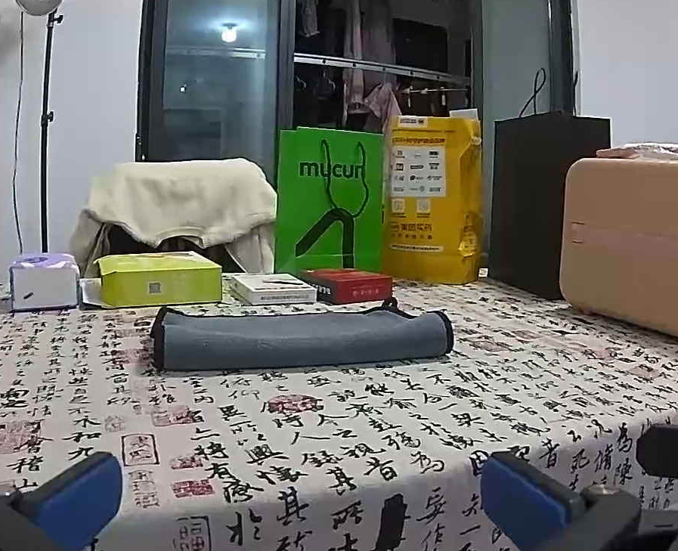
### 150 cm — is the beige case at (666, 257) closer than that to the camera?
Yes

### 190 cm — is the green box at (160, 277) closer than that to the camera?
Yes

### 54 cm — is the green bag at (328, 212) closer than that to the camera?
No

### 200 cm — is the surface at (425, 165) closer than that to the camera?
Yes

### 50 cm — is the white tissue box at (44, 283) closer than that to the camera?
No

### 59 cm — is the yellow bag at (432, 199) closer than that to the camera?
No

